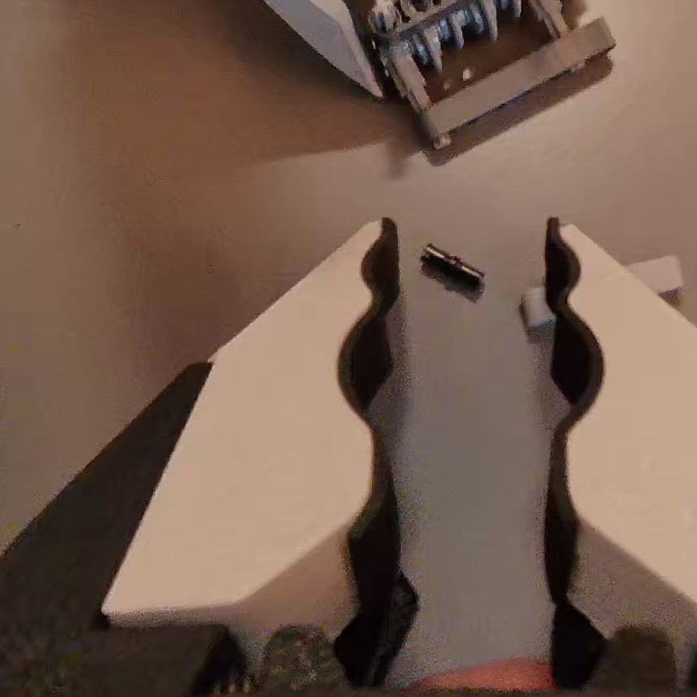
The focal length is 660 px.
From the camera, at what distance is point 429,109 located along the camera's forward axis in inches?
6.27

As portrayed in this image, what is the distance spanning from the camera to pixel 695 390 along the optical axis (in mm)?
81

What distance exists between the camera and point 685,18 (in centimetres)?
15.4

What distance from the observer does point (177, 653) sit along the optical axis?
66 millimetres

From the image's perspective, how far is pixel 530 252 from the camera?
0.522 feet

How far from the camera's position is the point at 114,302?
0.595ft

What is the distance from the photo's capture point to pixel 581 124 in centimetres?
15.8

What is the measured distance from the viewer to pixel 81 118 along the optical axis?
18.8cm
